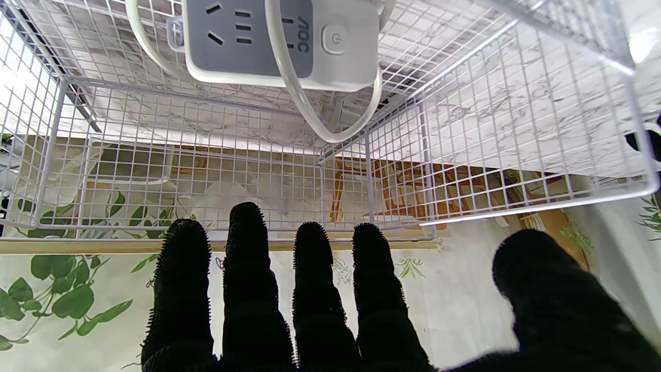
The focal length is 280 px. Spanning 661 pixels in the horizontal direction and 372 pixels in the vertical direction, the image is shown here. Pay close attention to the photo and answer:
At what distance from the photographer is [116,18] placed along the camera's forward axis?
0.217 m

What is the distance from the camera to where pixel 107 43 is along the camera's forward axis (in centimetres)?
24.6

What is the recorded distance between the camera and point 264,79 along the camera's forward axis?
5.94 inches

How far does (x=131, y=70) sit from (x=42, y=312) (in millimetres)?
577

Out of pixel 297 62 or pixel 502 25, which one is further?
pixel 502 25

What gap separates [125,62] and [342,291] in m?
0.597

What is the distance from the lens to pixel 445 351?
2.259 feet

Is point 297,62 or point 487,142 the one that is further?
point 487,142

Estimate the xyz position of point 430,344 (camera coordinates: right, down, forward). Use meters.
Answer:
(0.262, 0.379, 0.685)

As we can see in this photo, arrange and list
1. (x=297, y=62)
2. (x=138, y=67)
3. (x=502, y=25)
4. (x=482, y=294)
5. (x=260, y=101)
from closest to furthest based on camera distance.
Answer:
1. (x=297, y=62)
2. (x=502, y=25)
3. (x=138, y=67)
4. (x=260, y=101)
5. (x=482, y=294)

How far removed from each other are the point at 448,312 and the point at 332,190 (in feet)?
1.427

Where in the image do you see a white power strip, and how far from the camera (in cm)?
(281, 43), 12.6 cm

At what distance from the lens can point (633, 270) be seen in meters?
1.010

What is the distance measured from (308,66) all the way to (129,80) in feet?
0.814

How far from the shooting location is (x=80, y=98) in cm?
33.3

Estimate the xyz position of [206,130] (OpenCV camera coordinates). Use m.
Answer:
(-0.183, -0.091, 0.444)

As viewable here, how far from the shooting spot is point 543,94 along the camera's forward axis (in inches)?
13.61

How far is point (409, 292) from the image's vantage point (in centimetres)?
71.4
